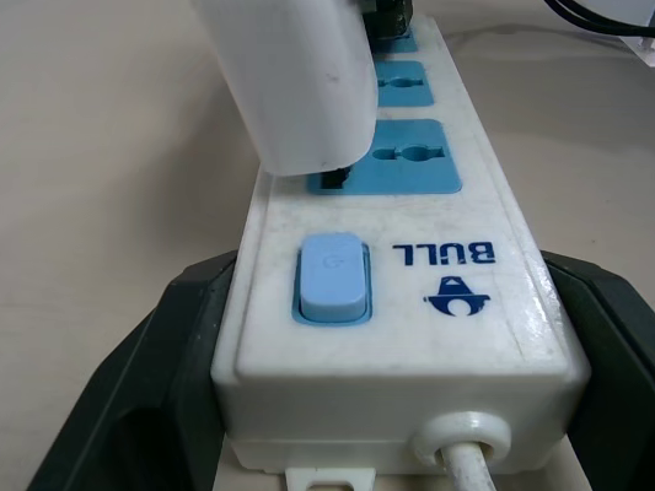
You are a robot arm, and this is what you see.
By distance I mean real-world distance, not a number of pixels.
Q: Distance, pixel (277, 167) to pixel (315, 424)? Reply in plain English.
A: The distance separating pixel (277, 167) and pixel (315, 424) is roughly 4.6 centimetres.
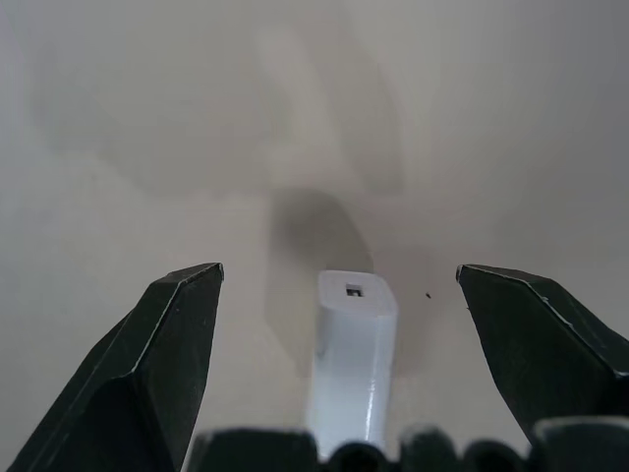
Q: Distance, pixel (304, 242) to pixel (156, 310)? Reply in plain English.
A: The distance separating pixel (304, 242) and pixel (156, 310) is roughly 7.6 centimetres.
